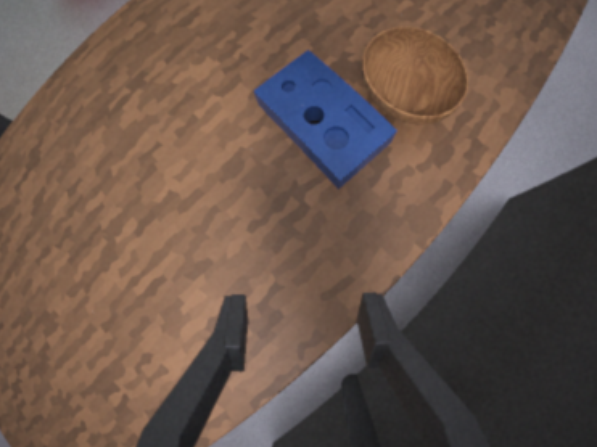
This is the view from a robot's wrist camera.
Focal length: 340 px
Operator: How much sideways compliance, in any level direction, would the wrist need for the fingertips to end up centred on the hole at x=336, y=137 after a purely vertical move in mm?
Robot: 153
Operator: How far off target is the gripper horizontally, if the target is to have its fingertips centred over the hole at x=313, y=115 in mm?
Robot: 178
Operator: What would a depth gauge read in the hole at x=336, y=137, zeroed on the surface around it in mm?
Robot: 8
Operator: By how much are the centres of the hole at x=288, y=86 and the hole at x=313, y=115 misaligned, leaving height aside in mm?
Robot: 47
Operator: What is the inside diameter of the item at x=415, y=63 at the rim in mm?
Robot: 120
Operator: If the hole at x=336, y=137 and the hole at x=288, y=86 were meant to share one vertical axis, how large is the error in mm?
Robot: 83
